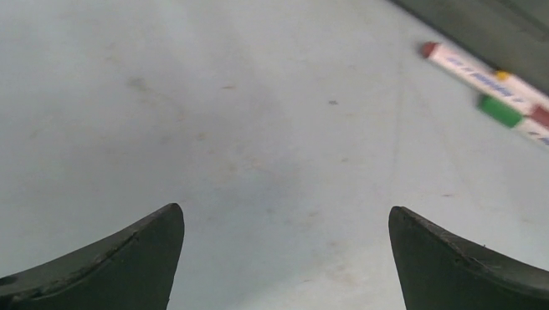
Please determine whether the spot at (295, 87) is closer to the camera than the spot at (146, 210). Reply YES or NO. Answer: NO
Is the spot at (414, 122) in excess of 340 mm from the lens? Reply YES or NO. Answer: NO
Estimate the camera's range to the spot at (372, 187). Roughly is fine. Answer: 234 mm
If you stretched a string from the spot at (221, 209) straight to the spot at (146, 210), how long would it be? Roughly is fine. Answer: 42 mm
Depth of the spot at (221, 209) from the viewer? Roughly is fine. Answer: 215 mm
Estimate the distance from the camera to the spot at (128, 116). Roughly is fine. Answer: 222 mm
